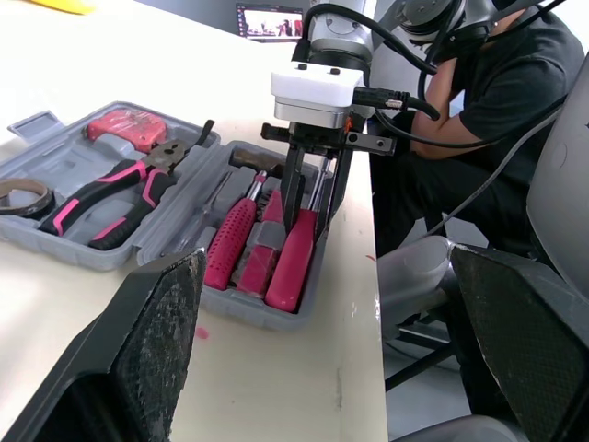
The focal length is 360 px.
In terms of distance to the camera, which is greater: the black shirt at (514,83) or the point at (67,276)? The black shirt at (514,83) is deeper.
Who's farther from the camera here, the point at (421,309) or the point at (507,109)? The point at (507,109) sits farther back.
How far is the point at (67,276) to the black shirt at (514,83)? I need it in millimeters. No need to be exact. Roughly 927 mm.
For my depth test, please say which of the point at (212,158) and the point at (54,269) is the farther object. The point at (212,158) is more distant.
Looking at this photo, what's the depth of the point at (331,33)? I need it in millimeters. No need to be exact. Its depth is about 243 mm.
The point at (507,109) to the point at (155,206), how far? I need it in millimeters. No need to be exact. It comes to 838 mm.
